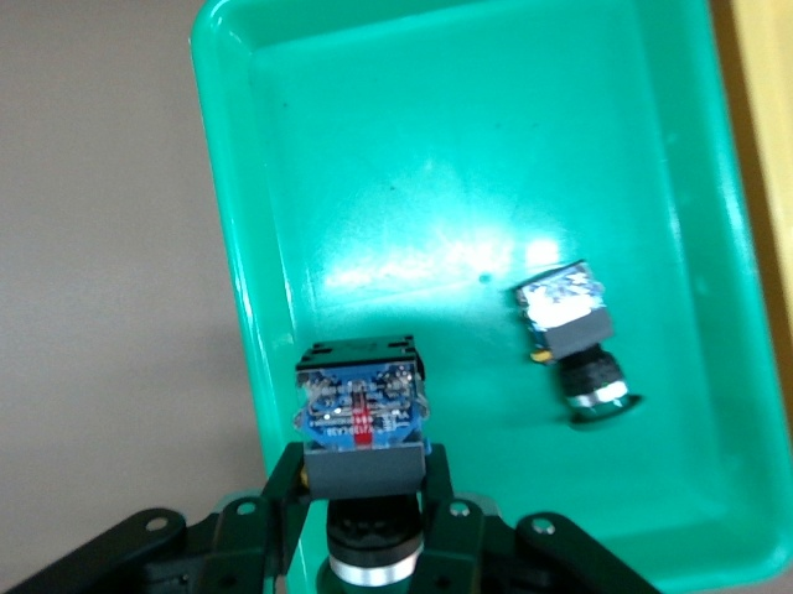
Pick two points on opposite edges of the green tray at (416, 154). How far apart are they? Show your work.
Physical size ≈ 25.1 cm
Edge pixels: (243, 332), (751, 244)
Size in the image = √((751 − 243)² + (332 − 244)²) = 516 px
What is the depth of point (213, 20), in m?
0.237
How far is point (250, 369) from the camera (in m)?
0.239
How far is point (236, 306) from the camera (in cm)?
23.9
